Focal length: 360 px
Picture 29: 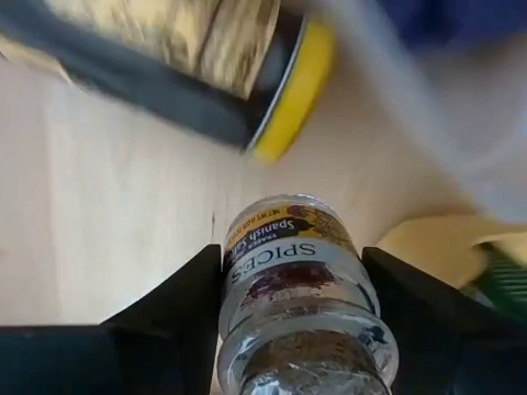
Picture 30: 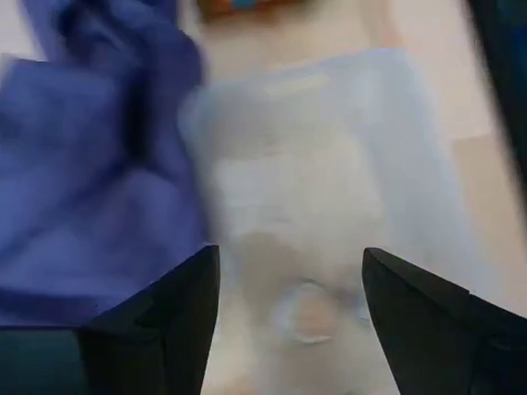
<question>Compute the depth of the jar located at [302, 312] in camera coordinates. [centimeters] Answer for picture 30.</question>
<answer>The depth of the jar located at [302, 312] is 20.2 cm.</answer>
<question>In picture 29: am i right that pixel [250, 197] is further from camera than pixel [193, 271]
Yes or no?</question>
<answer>yes</answer>
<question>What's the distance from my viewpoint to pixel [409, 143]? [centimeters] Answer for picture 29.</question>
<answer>In camera coordinates, pixel [409, 143] has a depth of 16.3 cm.</answer>
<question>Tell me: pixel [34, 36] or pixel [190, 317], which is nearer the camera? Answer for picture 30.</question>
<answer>Of pixel [34, 36] and pixel [190, 317], the one in front from the camera's view is pixel [190, 317].</answer>
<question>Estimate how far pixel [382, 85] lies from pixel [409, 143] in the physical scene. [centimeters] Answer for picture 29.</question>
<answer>The actual distance between pixel [409, 143] and pixel [382, 85] is close to 3.0 cm.</answer>
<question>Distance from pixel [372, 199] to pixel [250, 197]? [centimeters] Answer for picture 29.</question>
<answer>The distance from pixel [250, 197] to pixel [372, 199] is 5.9 cm.</answer>
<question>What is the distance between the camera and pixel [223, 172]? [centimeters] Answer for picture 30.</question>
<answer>From where the picture was taken, pixel [223, 172] is about 27.6 cm away.</answer>
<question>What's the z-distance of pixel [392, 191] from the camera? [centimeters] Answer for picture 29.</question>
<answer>Seen from the camera, pixel [392, 191] lies at a depth of 17.2 cm.</answer>
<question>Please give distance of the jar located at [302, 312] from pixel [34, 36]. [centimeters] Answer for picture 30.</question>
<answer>distance from the jar located at [302, 312] to pixel [34, 36] is roughly 29.9 cm</answer>
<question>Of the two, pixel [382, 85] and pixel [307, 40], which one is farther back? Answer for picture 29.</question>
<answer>Between pixel [307, 40] and pixel [382, 85], the one that lies farther from the camera is pixel [382, 85].</answer>
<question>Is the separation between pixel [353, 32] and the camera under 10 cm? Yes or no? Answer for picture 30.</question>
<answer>no</answer>
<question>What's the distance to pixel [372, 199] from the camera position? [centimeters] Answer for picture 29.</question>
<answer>Looking through the camera, pixel [372, 199] is about 17.2 cm away.</answer>
